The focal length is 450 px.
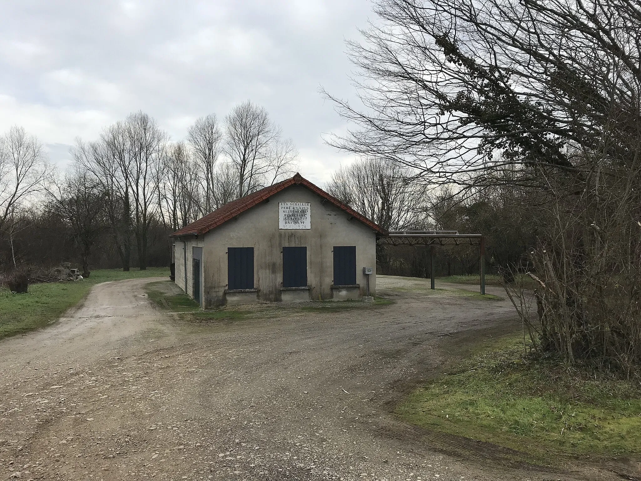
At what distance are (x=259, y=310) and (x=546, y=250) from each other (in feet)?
31.4

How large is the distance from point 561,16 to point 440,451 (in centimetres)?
665

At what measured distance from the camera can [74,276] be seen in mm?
27766

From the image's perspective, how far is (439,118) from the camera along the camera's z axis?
7.52m

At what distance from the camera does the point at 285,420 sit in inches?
207

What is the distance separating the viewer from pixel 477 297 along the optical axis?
19.1m

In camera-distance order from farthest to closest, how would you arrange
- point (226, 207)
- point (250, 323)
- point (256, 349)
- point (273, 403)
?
1. point (226, 207)
2. point (250, 323)
3. point (256, 349)
4. point (273, 403)

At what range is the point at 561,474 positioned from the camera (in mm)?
3943

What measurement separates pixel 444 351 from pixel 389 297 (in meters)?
9.83

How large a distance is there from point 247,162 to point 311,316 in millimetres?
28375

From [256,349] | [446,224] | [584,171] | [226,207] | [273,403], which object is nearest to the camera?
[273,403]

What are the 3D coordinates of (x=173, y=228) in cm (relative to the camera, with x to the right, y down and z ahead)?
(-1461, -120, 4466)

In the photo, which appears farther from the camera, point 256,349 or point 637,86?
point 256,349

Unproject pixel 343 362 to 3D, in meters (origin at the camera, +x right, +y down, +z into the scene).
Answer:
(0.40, 2.14, 7.88)

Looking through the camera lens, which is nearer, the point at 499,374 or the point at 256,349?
the point at 499,374

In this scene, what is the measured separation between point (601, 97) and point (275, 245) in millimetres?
11020

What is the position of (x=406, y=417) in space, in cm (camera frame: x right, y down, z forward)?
(102, 211, 535)

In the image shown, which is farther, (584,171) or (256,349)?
(256,349)

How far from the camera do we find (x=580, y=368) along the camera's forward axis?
6137 mm

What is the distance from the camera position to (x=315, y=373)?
720cm

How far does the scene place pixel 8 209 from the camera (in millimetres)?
32250

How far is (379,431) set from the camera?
4.92 m

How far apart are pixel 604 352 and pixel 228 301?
1151 centimetres
